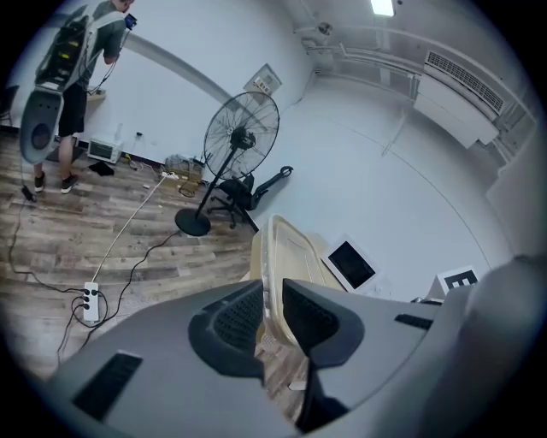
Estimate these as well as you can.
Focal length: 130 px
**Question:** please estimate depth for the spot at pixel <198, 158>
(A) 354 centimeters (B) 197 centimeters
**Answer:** (B)

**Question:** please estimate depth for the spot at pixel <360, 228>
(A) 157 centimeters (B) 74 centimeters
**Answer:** (A)

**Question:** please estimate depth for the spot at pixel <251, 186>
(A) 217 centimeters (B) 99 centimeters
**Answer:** (A)

